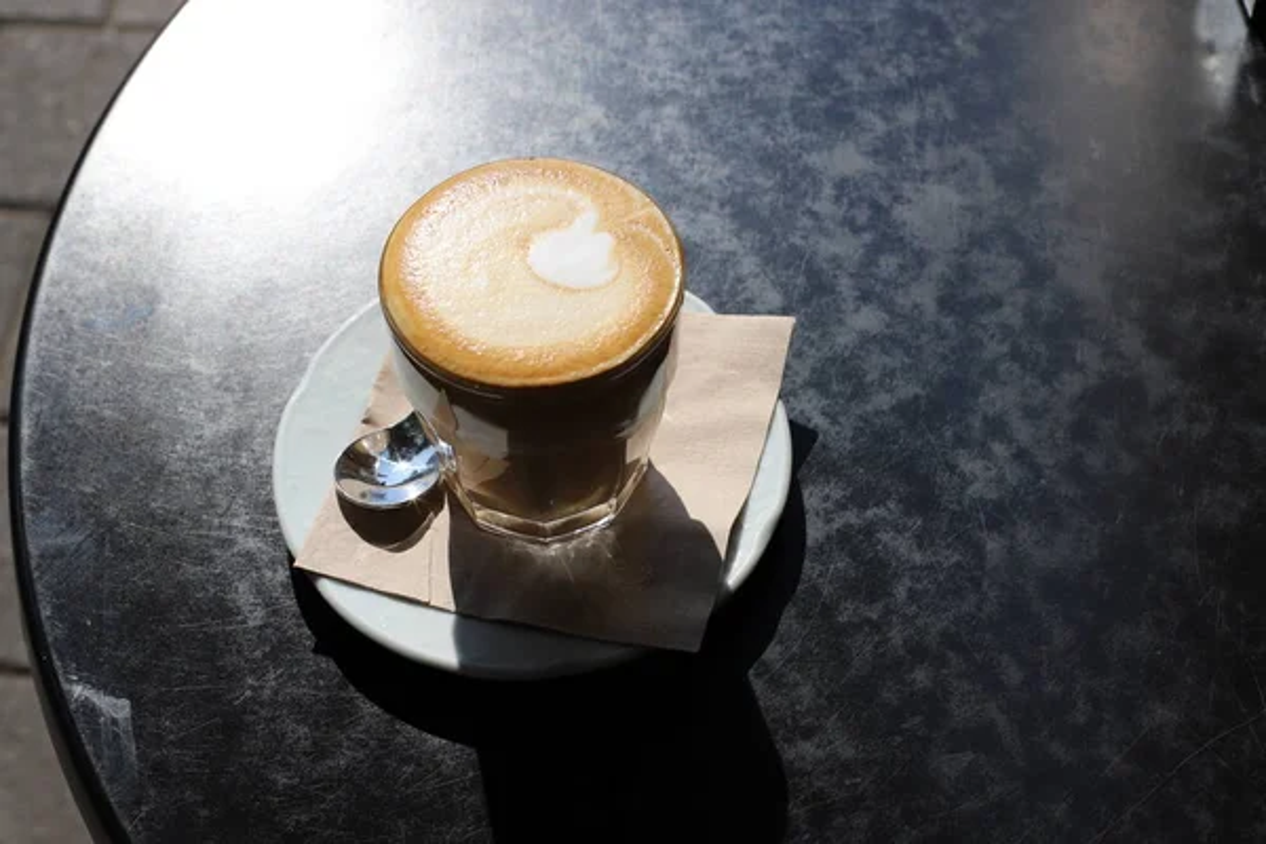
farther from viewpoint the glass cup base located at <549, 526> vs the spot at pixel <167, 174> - The spot at pixel <167, 174>.
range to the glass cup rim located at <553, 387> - 514 mm.
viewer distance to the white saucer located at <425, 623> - 551 mm.
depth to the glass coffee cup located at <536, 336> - 521 mm.
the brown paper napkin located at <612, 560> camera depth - 562 mm.
